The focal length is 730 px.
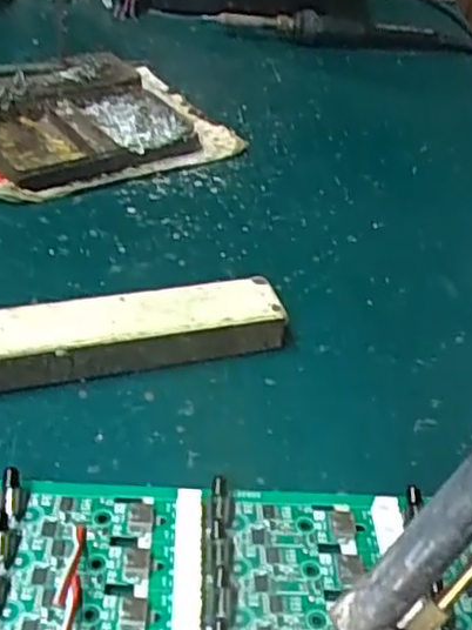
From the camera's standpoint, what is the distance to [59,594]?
200 mm

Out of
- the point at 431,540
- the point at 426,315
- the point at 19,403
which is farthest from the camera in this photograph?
the point at 426,315

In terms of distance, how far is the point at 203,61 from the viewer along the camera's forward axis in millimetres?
540

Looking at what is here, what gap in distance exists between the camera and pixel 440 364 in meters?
0.30

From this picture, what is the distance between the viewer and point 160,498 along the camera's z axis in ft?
0.75

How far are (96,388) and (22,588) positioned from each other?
0.278 ft

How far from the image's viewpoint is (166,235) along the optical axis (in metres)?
0.35

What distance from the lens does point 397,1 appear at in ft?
1.93

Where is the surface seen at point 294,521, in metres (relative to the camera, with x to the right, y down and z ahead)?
(0.019, 0.066, 0.229)

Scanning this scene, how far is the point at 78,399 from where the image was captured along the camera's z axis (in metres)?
0.27

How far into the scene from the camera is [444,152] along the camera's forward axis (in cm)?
45.1

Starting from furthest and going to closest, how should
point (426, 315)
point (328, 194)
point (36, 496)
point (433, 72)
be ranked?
point (433, 72) > point (328, 194) > point (426, 315) > point (36, 496)

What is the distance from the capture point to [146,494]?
23.1 centimetres

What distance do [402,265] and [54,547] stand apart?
21.8 cm

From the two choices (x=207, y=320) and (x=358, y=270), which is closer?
(x=207, y=320)

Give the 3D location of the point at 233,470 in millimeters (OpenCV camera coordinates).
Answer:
(-1, 53, 246)

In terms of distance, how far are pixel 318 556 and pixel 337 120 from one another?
0.32 metres

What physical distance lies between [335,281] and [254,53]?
283 millimetres

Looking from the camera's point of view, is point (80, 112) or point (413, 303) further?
point (80, 112)

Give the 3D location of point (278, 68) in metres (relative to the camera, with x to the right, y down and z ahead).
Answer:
(0.031, -0.178, 0.535)

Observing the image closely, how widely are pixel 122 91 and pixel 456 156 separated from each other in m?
0.20

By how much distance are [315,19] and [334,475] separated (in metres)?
0.42

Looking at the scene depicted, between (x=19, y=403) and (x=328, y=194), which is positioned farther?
(x=328, y=194)
